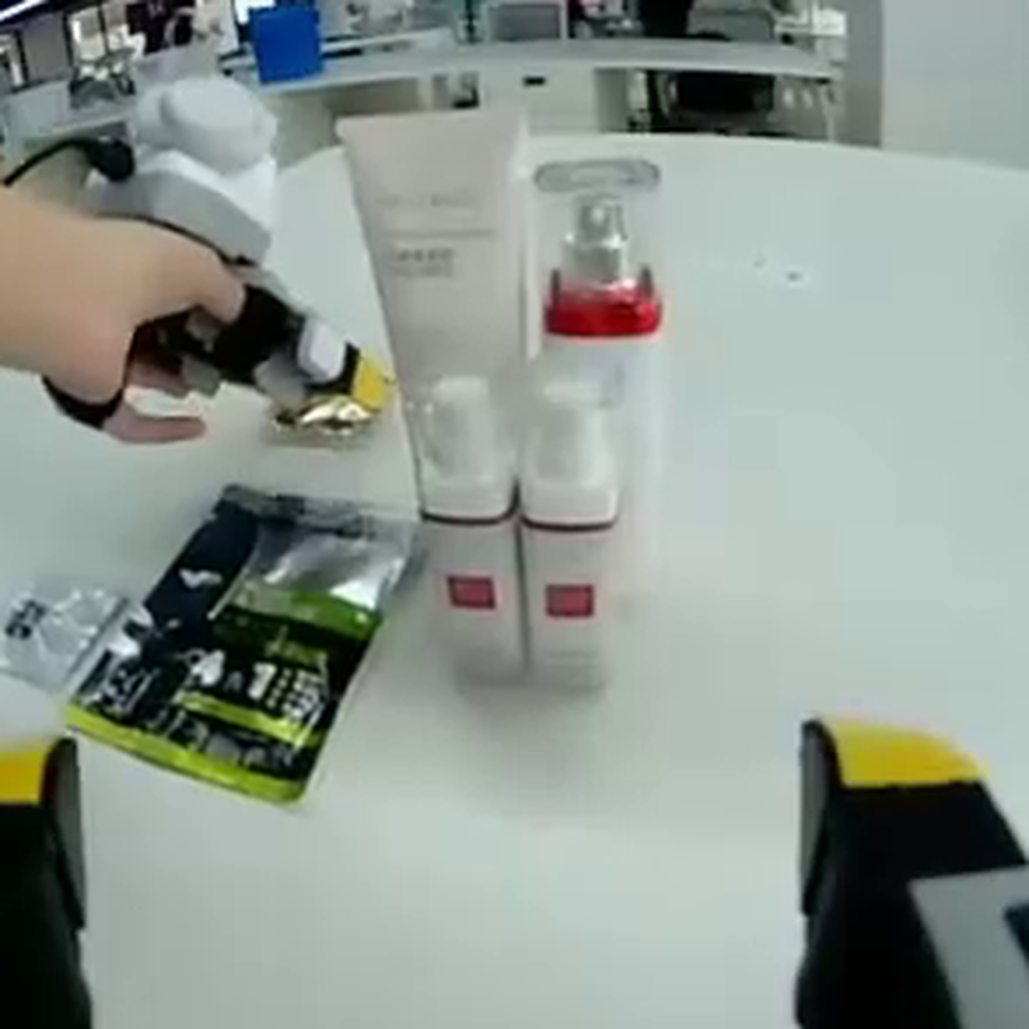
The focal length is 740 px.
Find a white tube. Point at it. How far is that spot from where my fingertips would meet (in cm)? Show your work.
Where the fingertips would meet: at (500, 711), depth ≈ 12.8 cm
White tube: at (432, 173), depth ≈ 21.3 cm
Forward = object depth − fingertip depth = 21.3 − 12.8 = 8.5 cm
Right of the fingertips ≈ -1.3 cm
Down from the fingertips ≈ -12.7 cm
Straight-line distance = √(forward² + right² + down²) = √(8.5² + (-1.3)² + (-12.7)²) = 15.3 cm
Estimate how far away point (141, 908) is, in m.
0.180
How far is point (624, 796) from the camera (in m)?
0.204
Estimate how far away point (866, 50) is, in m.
2.120
